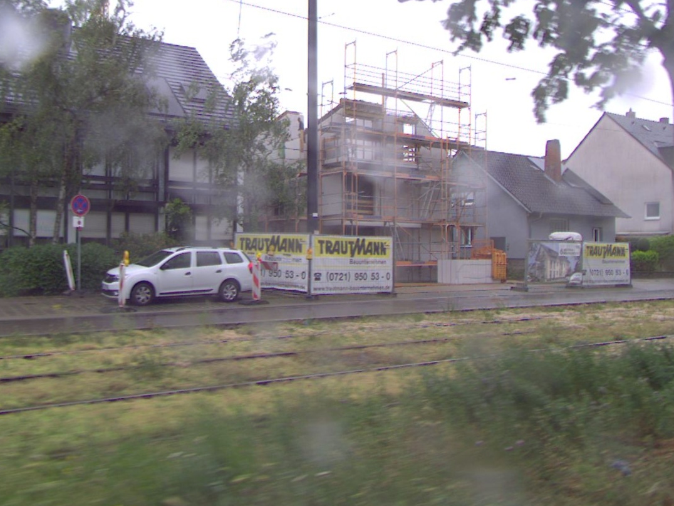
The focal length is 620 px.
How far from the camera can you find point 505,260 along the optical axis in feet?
120

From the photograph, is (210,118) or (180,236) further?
(180,236)

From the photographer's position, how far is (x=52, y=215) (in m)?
22.2

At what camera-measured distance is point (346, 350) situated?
9395mm

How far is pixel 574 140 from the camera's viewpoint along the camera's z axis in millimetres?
54351

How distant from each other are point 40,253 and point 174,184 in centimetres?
867

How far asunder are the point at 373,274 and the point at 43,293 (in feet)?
33.8

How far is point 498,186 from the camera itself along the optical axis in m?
40.5

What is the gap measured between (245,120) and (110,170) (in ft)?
16.5

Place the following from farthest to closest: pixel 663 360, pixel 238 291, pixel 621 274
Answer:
pixel 621 274 → pixel 238 291 → pixel 663 360

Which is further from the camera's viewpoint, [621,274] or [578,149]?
[578,149]

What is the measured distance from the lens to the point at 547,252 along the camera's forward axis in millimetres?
26726

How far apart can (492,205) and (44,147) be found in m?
29.1

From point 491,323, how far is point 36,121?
1247 centimetres

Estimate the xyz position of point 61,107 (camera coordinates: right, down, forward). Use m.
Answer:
(-7.49, -3.81, 15.83)

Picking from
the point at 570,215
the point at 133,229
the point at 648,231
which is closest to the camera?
the point at 133,229

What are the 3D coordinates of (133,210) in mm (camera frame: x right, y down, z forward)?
(-8320, -1659, 24327)

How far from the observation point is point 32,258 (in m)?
17.1

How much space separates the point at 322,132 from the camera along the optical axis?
30340 mm

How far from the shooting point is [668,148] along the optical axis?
49.9 meters

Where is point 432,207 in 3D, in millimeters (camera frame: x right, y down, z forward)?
(5120, -2422, 35152)

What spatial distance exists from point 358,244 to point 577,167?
129ft

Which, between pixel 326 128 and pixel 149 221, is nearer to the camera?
pixel 149 221
